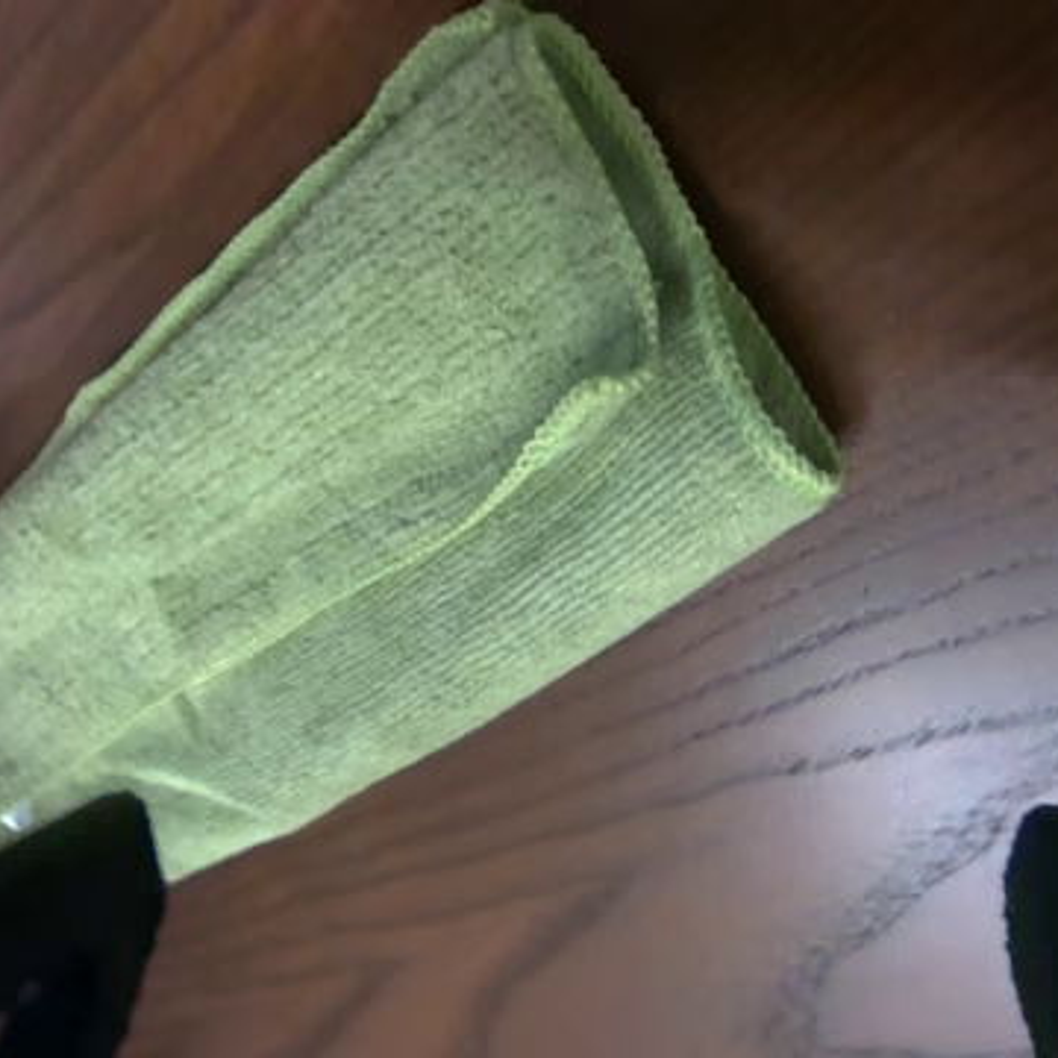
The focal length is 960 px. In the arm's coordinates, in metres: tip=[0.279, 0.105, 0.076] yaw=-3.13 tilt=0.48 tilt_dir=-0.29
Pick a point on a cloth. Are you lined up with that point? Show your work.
Cloth: pixel (448, 430)
Going straight down, the gripper lands at: (799, 592)
Gap right in the image ≈ -0.061 m
Gap up in the image ≈ 0.027 m
Image right, in the arm's axes = (cos(yaw), sin(yaw)) = (cos(-3.13), sin(-3.13)) = (-1.000, -0.012)
Image up, in the arm's axes = (-sin(yaw), cos(yaw)) = (0.012, -1.000)
Move = gap right × image right + gap up × image up = -0.061 × (-1.000, -0.012) + 0.027 × (0.012, -1.000) = (0.061, -0.026) m
Target = tip + move = (0.279, 0.105) + (0.061, -0.026) = (0.340, 0.079) m
Length of the move = √(0.061² + (-0.026)²) = 0.066 m
Lined up (within 0.02 m)? 0.066 ≥ 0.02, so no
